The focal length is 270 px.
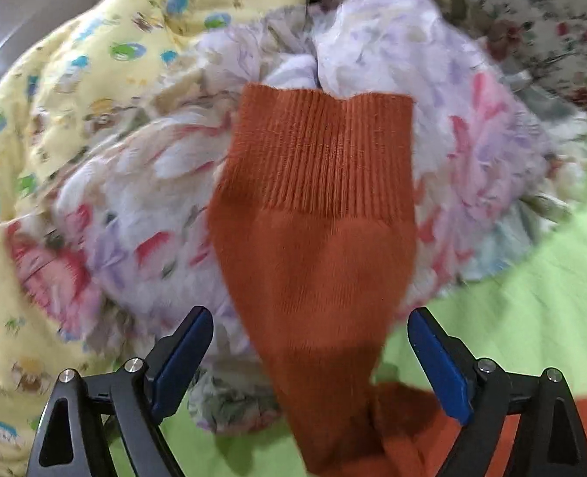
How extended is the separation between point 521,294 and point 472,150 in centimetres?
9.8

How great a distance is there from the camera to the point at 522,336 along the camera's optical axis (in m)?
0.112

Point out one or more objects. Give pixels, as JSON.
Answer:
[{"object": "crumpled pastel floral cloth", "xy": [468, 160]}, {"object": "ribbed cuff", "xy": [324, 160]}]

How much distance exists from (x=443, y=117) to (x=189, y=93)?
0.506 feet

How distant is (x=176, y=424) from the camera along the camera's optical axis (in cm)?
19.9

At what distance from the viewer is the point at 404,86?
0.124 m

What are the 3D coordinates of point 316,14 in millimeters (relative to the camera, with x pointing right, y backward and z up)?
(15, -156, 176)

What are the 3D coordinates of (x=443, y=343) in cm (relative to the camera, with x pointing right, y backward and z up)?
(4.9, -7.5, -3.6)

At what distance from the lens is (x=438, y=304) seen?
16.0 cm

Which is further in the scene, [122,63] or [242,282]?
[122,63]

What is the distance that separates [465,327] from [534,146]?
0.448ft

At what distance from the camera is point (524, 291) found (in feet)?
0.403

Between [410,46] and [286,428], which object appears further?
[286,428]

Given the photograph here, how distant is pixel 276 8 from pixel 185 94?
101 millimetres

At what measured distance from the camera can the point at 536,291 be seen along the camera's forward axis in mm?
116

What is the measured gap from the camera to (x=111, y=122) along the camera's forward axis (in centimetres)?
13.9

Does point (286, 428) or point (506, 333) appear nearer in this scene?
point (506, 333)

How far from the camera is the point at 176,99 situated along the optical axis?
14.3 centimetres
